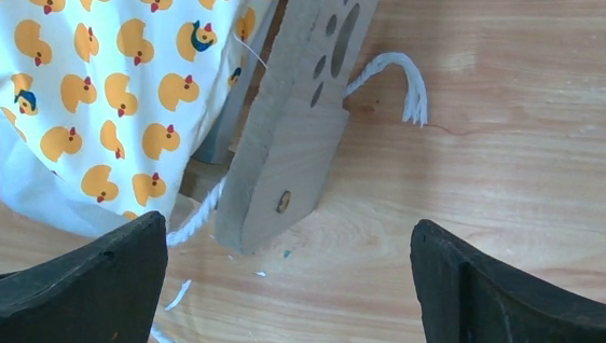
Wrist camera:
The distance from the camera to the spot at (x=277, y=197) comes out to 22.4 centimeters.
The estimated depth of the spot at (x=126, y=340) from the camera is 11.6 centimeters.
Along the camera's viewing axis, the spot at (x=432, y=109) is 30.1 centimeters out.
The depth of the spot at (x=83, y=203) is 20.2 centimeters.
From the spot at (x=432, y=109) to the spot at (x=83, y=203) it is 21.3 centimeters.
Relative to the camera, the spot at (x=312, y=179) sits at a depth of 28.2 centimeters.
